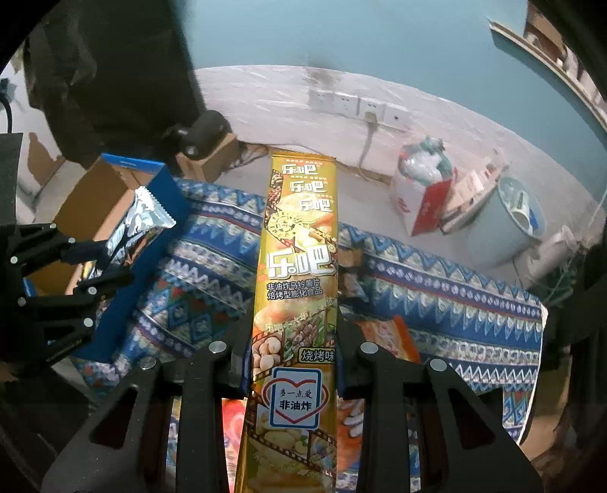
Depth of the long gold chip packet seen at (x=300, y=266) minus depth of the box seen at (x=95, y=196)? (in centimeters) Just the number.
-24.3
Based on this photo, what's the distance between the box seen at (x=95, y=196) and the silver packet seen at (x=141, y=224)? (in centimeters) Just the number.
34.6
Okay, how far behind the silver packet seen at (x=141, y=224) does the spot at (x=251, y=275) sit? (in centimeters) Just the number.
14.7
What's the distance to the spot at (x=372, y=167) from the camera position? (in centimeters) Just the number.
83.4
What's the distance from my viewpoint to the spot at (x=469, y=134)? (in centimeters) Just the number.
52.1
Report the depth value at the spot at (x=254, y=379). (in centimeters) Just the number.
7.8
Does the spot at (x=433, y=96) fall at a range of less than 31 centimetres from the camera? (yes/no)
no
